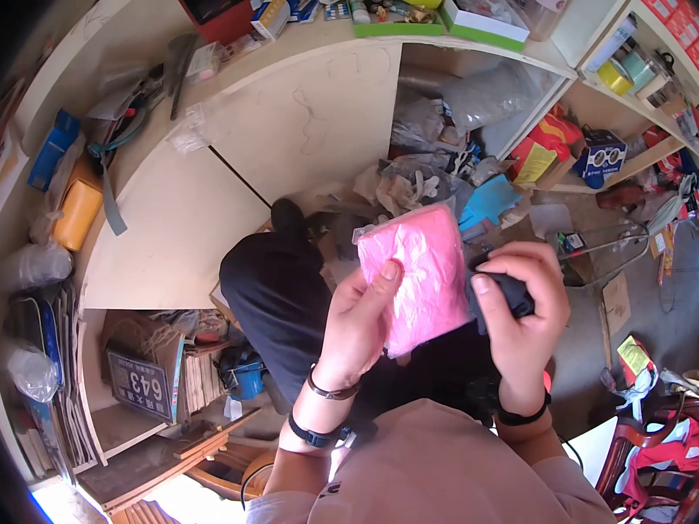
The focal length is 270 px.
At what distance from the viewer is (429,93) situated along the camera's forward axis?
70.9cm

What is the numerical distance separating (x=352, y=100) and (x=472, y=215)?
523 millimetres

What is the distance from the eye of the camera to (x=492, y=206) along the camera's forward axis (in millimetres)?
763

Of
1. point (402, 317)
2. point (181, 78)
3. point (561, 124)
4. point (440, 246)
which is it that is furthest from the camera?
point (561, 124)

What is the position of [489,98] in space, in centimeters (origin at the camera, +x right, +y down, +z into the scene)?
(37.7, -45.9, 57.4)

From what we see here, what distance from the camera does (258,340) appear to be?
0.392m

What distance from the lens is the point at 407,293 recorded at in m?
0.227

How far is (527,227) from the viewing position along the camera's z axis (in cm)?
110.2

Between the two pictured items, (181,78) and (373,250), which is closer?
(373,250)

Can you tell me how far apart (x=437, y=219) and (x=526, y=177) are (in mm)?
1111

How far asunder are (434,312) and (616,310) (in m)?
1.718

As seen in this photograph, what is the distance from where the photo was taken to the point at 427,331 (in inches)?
9.54

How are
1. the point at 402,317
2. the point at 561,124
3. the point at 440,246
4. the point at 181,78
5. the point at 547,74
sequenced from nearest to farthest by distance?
the point at 440,246 → the point at 402,317 → the point at 181,78 → the point at 547,74 → the point at 561,124

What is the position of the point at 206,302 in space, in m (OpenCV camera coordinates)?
(-0.502, 0.140, 0.839)

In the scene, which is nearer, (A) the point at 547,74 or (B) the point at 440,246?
(B) the point at 440,246

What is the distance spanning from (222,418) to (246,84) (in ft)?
4.524

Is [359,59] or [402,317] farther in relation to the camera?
[359,59]

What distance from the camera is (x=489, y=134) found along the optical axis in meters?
0.803

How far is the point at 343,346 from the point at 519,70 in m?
0.840

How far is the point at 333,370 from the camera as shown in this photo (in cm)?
23.4

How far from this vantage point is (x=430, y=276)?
22.1 cm

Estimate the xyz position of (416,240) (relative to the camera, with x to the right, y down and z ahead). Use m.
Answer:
(0.053, -0.017, 0.210)

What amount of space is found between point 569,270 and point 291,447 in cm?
141.7
